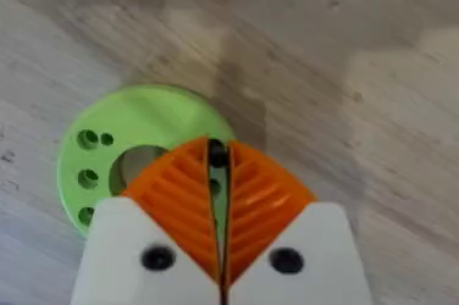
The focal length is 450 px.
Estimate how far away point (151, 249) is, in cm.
14.4
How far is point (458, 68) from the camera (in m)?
0.209
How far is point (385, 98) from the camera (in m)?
0.213
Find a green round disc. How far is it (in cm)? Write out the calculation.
Location: (158, 116)
Edges: (58, 189), (199, 97)
Size in pixels = √((199 − 58)² + (189 − 97)²) = 168 px
True size ≈ 8.0 cm
Distance from the camera = focal length × true size / size in pixels = 450 × 8.0 / 168 = 21.4 cm
